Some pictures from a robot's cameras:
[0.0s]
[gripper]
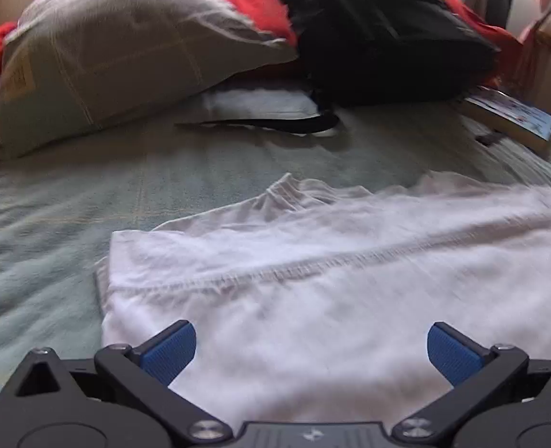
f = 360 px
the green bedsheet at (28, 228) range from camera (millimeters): 265
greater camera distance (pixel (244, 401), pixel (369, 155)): pixel (369, 155)
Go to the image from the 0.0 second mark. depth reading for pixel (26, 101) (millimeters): 361
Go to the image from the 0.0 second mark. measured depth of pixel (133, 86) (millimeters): 411
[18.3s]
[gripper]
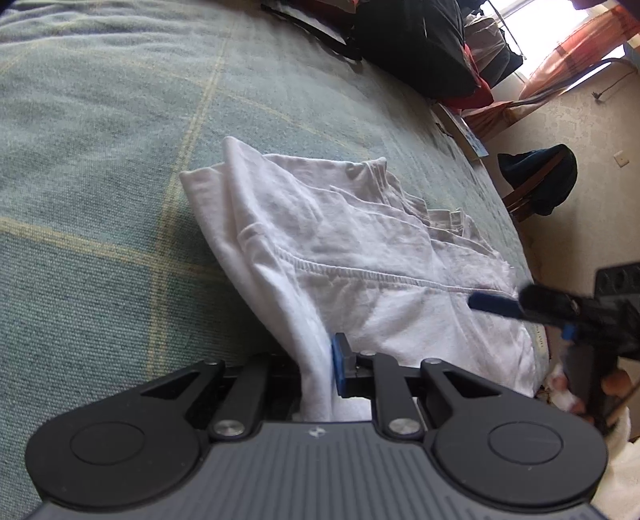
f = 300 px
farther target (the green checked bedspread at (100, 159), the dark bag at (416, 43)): dark bag
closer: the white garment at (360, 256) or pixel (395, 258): white garment at (360, 256)
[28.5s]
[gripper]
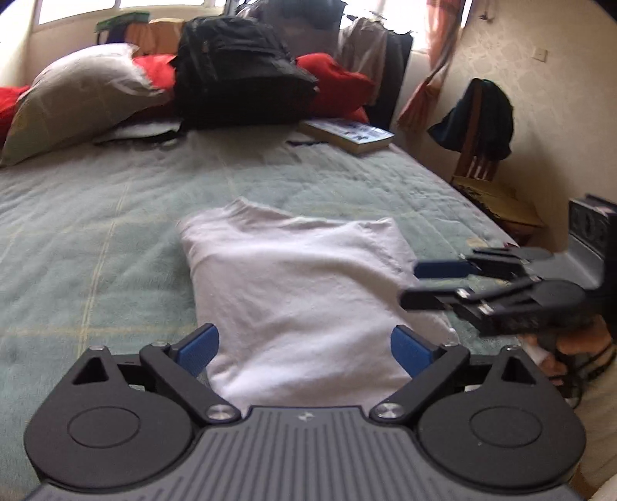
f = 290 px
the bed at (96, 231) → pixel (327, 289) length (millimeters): 268
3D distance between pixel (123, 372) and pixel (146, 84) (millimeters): 707
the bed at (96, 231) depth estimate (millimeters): 268
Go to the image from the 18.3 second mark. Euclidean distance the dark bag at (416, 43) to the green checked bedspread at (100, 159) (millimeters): 565
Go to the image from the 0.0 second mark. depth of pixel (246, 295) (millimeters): 223
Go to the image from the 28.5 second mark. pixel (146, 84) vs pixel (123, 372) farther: pixel (146, 84)
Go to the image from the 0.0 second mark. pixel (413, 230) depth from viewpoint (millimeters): 281
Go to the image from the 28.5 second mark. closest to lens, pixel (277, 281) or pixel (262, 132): pixel (277, 281)
